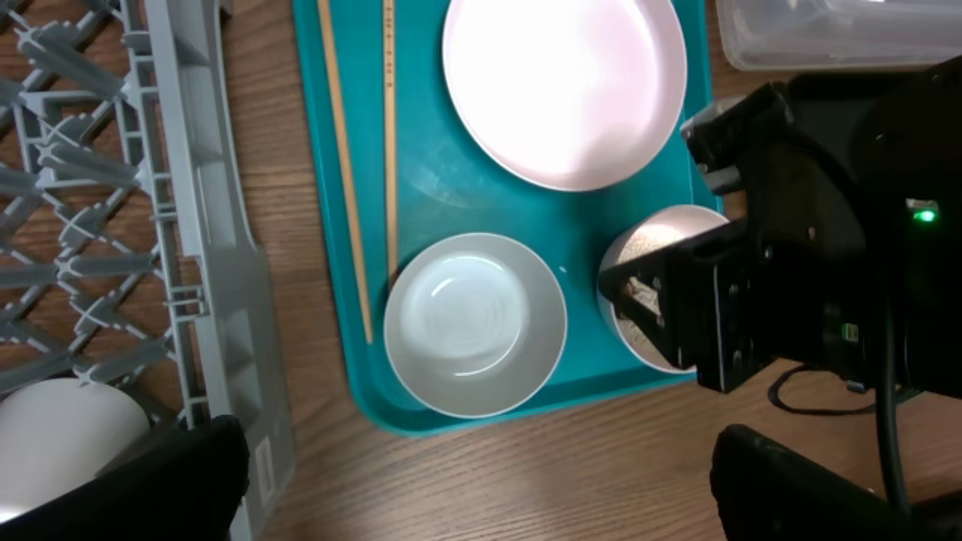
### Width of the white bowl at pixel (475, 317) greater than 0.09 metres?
yep

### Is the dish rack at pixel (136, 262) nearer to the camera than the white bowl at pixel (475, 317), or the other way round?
the dish rack

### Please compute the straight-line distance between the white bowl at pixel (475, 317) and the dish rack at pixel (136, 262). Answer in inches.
8.4 inches

